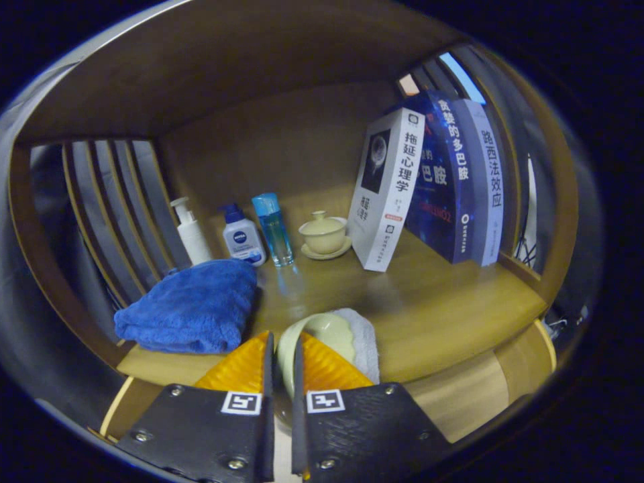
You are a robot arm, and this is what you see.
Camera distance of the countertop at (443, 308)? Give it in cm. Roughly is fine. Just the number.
21
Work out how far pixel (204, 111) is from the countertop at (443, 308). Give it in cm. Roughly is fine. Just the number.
53
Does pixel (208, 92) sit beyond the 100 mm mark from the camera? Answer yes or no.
Yes
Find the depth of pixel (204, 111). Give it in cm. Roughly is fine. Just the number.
31
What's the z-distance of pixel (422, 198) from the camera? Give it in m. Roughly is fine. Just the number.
0.34
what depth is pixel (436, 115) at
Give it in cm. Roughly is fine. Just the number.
20
